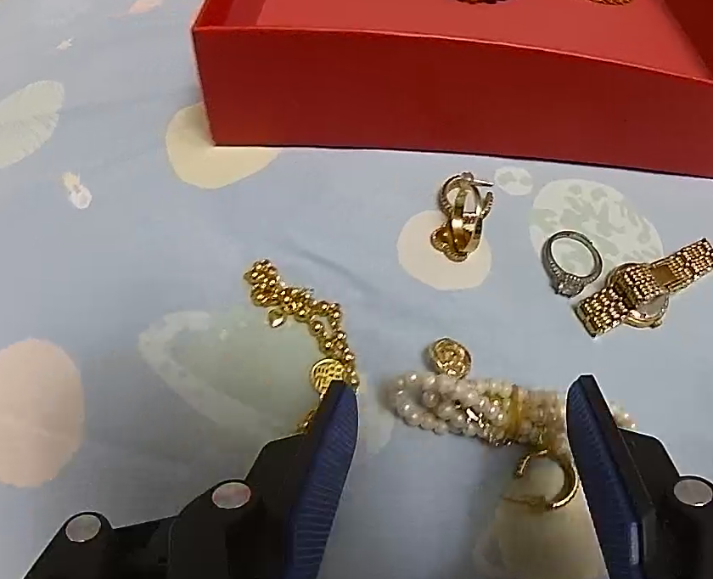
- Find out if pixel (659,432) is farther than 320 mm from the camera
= No.
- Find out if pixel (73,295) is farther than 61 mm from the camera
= Yes.
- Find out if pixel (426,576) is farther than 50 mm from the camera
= Yes.
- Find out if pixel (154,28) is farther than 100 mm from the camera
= Yes.
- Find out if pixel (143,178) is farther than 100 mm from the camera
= Yes.
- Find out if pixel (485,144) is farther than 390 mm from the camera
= No.
